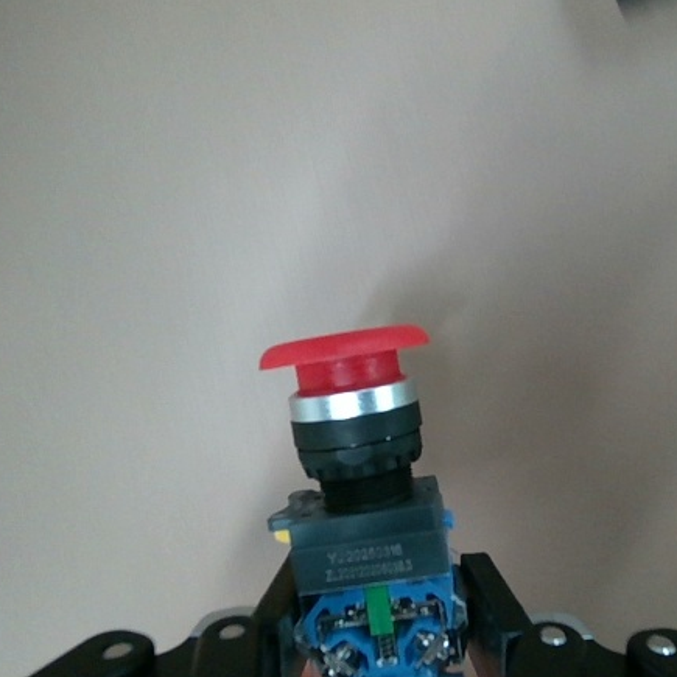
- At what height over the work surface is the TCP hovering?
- Roughly 7 centimetres
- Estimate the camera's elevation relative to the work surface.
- Roughly 22 centimetres
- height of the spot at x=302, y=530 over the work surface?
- Roughly 10 centimetres
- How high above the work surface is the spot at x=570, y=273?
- Roughly 0 centimetres
